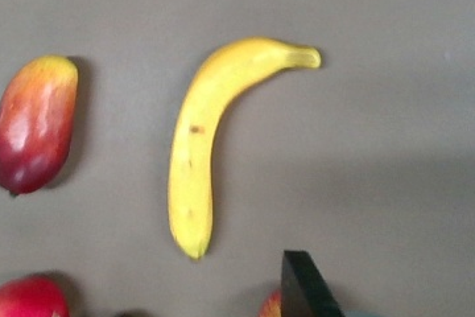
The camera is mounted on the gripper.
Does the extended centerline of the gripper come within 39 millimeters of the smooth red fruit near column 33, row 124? no
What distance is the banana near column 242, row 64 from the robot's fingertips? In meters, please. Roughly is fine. Approximately 0.25 meters.
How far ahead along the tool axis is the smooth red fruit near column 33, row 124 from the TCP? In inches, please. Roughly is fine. Around 10 inches forward.
